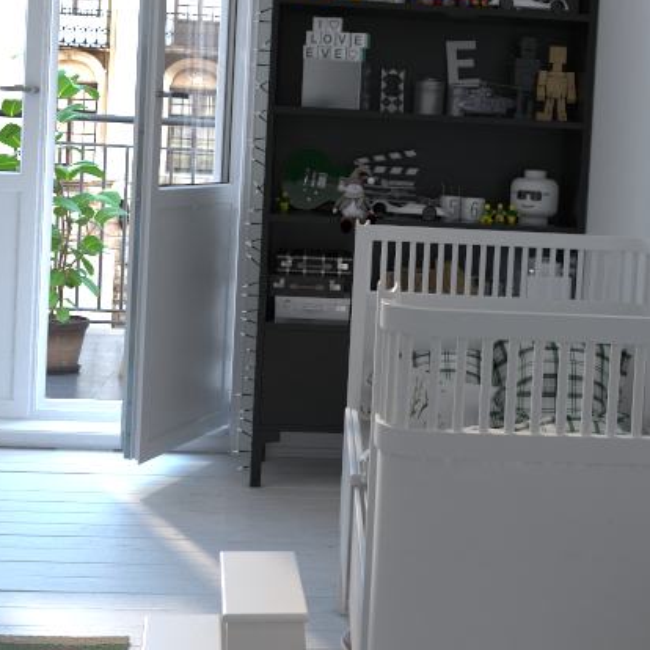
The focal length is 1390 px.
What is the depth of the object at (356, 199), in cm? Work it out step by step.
Endpoints: (356, 166), (362, 225)
Real size ≈ 16.5 cm
Size in the image = √((362 − 356)² + (225 − 166)²) = 59 px
Distance = focal length × real size ÷ size in the image = 1390 × 16.5 ÷ 59 = 388.7 cm
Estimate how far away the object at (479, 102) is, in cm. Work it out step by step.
Endpoints: (443, 100), (528, 102)
Real size ≈ 24.8 cm
Size in the image = √((528 − 443)² + (102 − 100)²) = 85 px
Distance = focal length × real size ÷ size in the image = 1390 × 24.8 ÷ 85 = 405.6 cm
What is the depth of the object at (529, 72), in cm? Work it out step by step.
Endpoints: (532, 36), (519, 119)
Real size ≈ 25.1 cm
Size in the image = √((532 − 519)² + (119 − 36)²) = 84 px
Distance = focal length × real size ÷ size in the image = 1390 × 25.1 ÷ 84 = 415.3 cm
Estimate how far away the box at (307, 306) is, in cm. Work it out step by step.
Endpoints: (274, 307), (349, 309)
Real size ≈ 21.9 cm
Size in the image = √((349 − 274)² + (309 − 307)²) = 75 px
Distance = focal length × real size ÷ size in the image = 1390 × 21.9 ÷ 75 = 405.9 cm
